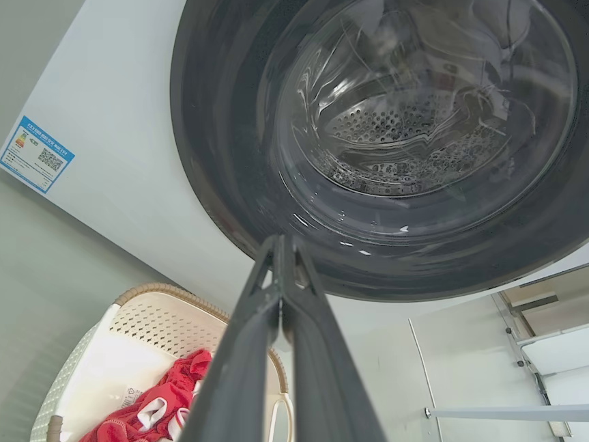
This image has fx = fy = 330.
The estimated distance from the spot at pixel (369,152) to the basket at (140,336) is 0.416 m.
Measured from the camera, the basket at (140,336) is 0.477 m away.
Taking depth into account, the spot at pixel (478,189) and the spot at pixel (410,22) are 0.214 m apart.
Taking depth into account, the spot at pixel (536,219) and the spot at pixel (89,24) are 0.534 m apart.
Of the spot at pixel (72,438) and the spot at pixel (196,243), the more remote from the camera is the spot at pixel (196,243).
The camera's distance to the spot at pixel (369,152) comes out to 0.434 m.
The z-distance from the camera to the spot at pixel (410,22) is 0.327 m.
